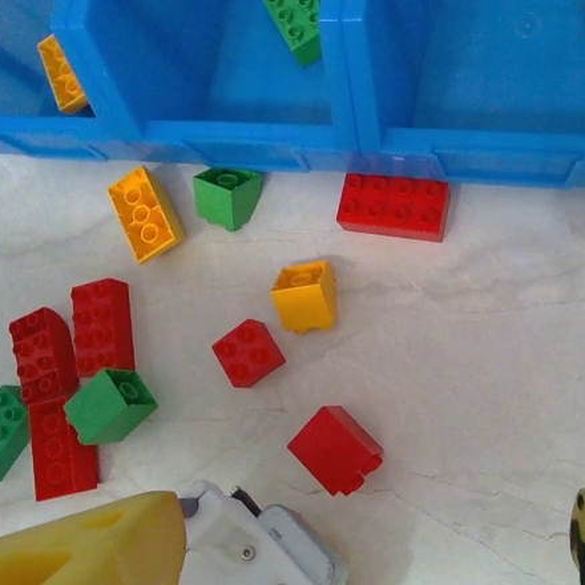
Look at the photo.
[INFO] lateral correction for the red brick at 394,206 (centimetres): 1.3 to the right
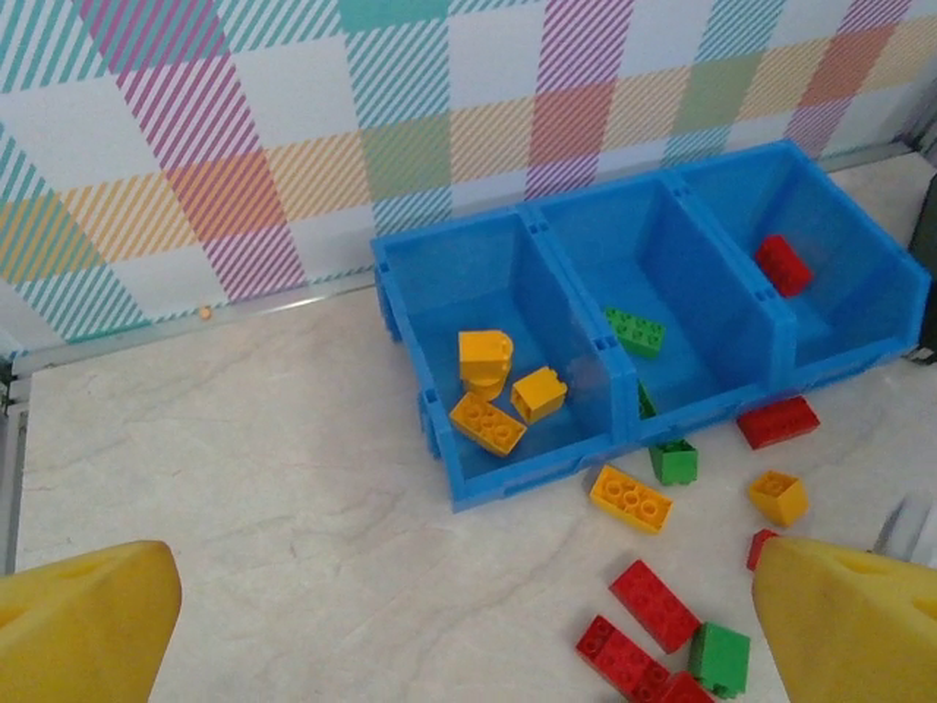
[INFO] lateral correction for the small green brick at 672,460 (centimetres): 18.5 to the right
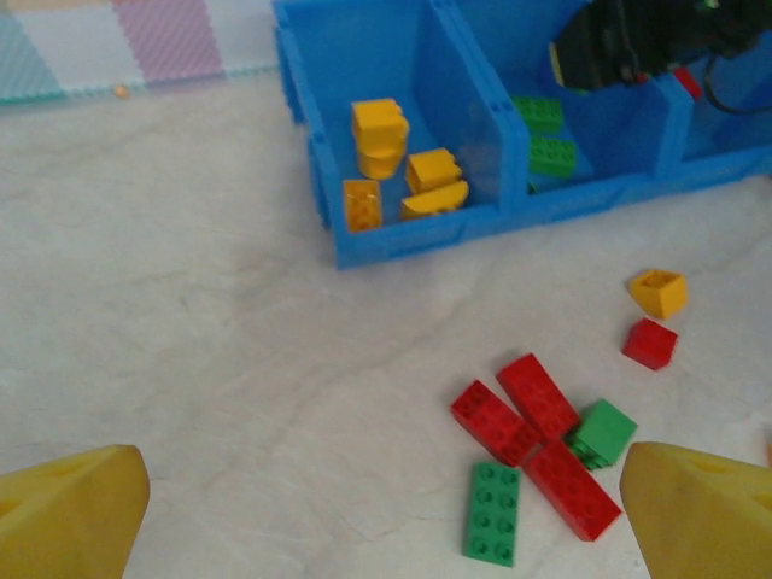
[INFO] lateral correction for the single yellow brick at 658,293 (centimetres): 23.9 to the right
